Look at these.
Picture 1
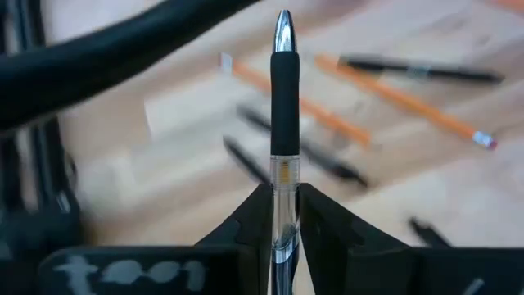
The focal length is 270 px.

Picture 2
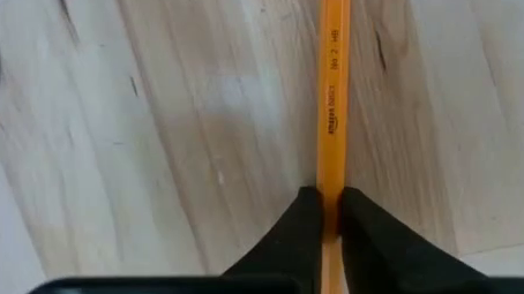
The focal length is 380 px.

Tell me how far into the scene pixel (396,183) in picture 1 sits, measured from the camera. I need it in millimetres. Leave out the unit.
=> 240
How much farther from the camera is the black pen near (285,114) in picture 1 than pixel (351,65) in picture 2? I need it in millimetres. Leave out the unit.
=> 29
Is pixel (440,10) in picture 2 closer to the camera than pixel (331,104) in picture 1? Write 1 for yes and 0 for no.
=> 1
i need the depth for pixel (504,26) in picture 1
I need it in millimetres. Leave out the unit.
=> 253
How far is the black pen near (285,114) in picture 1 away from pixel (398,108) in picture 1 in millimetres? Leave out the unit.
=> 194
